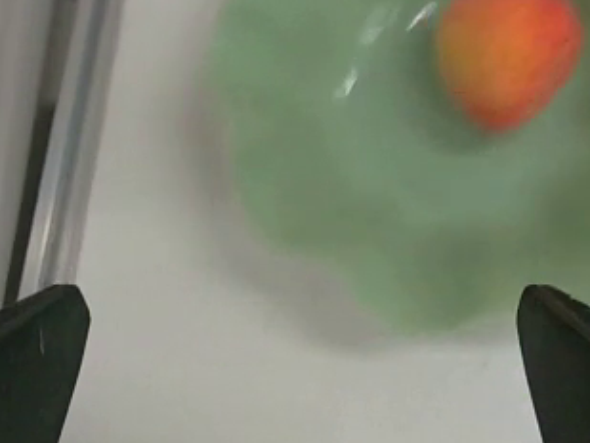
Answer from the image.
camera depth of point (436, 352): 35cm
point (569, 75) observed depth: 36cm
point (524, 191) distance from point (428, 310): 9cm
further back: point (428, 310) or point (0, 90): point (0, 90)
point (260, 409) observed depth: 35cm
